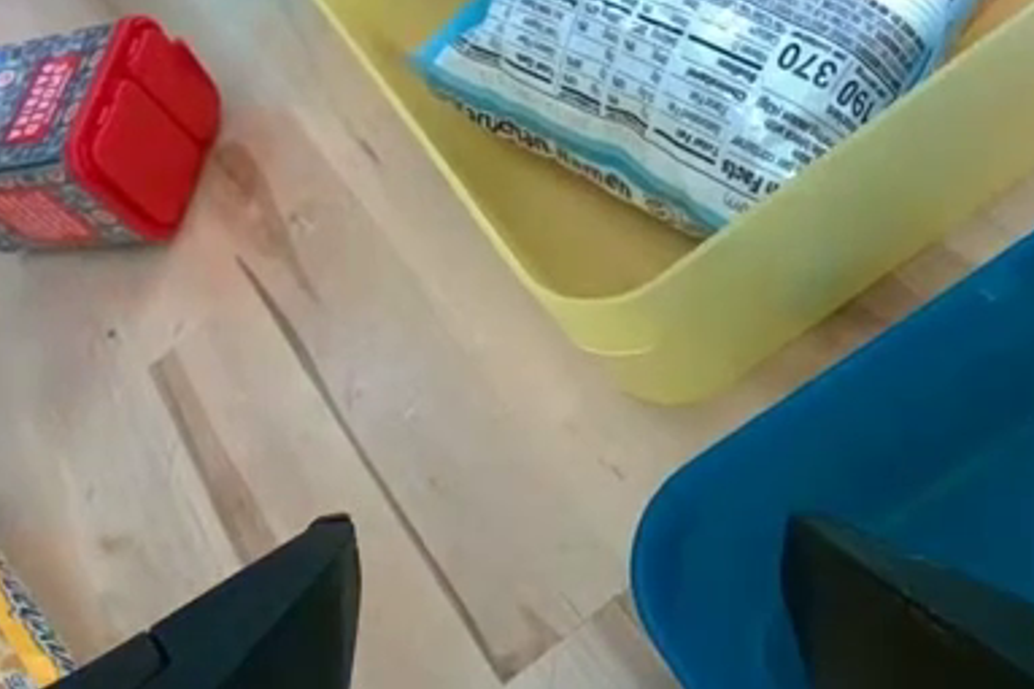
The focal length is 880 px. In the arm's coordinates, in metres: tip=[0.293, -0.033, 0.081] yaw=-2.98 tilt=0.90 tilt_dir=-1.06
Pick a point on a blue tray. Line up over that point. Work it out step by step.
Blue tray: at (1000, 555)
Spot straight below the gripper: (646, 609)
Gap right in the image ≈ 0.055 m
Gap up in the image ≈ 0.020 m
Image right, in the arm's axes = (cos(yaw), sin(yaw)) = (cos(-2.98), sin(-2.98)) = (-0.987, -0.161)
Image up, in the arm's axes = (-sin(yaw), cos(yaw)) = (0.161, -0.987)
Move = gap right * image right + gap up * image up = 0.055 * (-0.987, -0.161) + 0.020 * (0.161, -0.987) = (-0.051, -0.029) m
Target = tip + move = (0.293, -0.033) + (-0.051, -0.029) = (0.242, -0.062) m
Length of the move = sqrt((-0.051)^2 + (-0.029)^2) = 0.059 m
Lined up before the move (within 0.02 m)? 0.059 >= 0.02, so no
